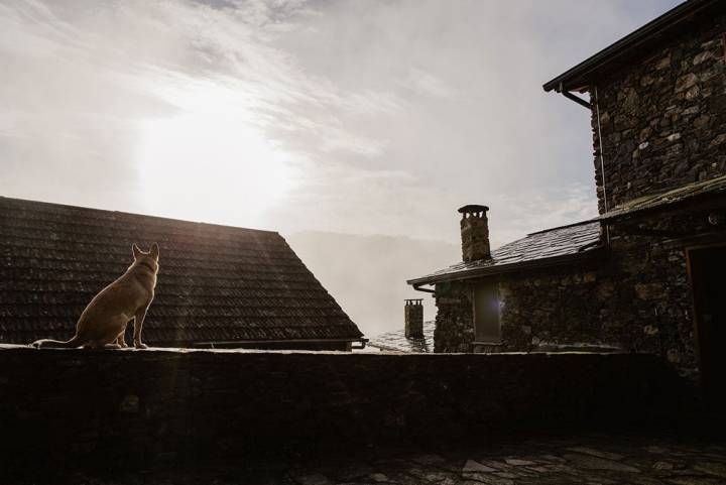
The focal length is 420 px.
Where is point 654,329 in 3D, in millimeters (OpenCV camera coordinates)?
(4945, 1469, 7098)

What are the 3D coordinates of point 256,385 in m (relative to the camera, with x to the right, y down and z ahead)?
(-0.94, 1.27, 3.71)

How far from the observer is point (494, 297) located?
11.0 m

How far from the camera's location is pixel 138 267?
3.71 metres

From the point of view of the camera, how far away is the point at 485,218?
1352 cm

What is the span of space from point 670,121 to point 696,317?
333 cm

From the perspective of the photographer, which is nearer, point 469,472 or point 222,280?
point 469,472

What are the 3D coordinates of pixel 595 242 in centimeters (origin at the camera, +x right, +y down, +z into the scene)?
(476, 0, 858)

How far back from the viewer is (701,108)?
22.2 ft

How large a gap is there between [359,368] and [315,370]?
1.54 ft

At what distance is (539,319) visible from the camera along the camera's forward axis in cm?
952

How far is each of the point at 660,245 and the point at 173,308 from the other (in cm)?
972

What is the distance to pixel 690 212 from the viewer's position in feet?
18.9

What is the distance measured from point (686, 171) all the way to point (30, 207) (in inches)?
562

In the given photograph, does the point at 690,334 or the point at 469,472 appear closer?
the point at 469,472

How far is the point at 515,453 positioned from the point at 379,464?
1.46m

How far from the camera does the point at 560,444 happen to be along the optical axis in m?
4.55

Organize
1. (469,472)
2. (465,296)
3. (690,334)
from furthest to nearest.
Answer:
(465,296) > (690,334) > (469,472)

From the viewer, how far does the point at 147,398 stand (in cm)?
332

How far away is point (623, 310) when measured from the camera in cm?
770

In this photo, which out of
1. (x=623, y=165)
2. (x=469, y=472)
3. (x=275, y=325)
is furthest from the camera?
(x=275, y=325)

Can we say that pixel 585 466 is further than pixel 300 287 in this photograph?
No

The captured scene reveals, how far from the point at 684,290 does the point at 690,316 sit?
40 centimetres
